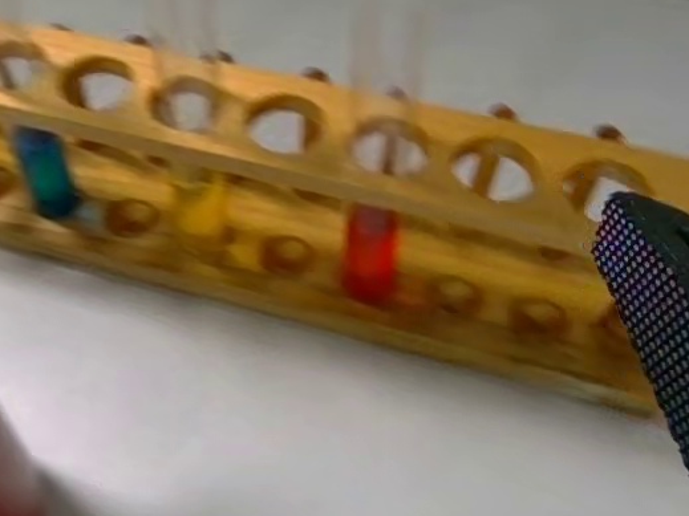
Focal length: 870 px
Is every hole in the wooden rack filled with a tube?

No, some are empty

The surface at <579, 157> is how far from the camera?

approx. 24.6 centimetres

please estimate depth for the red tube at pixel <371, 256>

approx. 28.5 centimetres

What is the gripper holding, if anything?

The gripper does not appear to be holding anything.

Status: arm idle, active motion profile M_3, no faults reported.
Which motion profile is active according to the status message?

M_3

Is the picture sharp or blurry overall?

Mostly blurry

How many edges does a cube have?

Twelve

